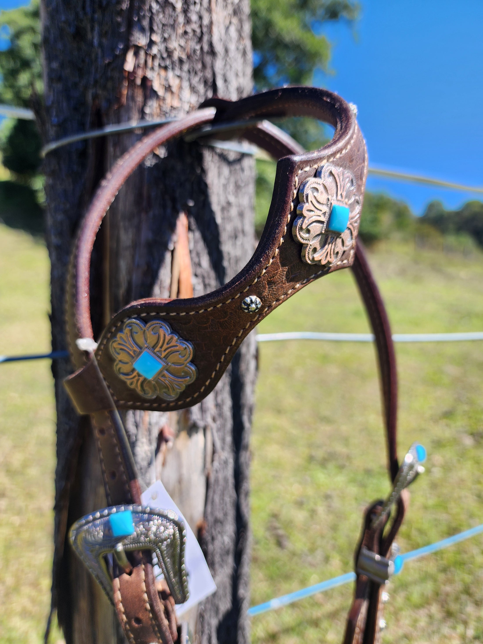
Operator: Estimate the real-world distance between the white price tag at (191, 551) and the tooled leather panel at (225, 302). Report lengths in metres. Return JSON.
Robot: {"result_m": 0.132}
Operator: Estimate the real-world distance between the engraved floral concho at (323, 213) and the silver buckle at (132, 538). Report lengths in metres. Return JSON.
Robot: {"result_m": 0.152}
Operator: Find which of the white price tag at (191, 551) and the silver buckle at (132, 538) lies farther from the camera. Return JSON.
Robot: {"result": "white price tag"}
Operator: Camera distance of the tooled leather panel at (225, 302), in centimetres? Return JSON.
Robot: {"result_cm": 23.3}
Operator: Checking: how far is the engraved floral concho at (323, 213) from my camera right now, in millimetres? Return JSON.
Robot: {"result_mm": 234}
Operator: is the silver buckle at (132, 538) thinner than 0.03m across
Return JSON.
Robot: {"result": false}
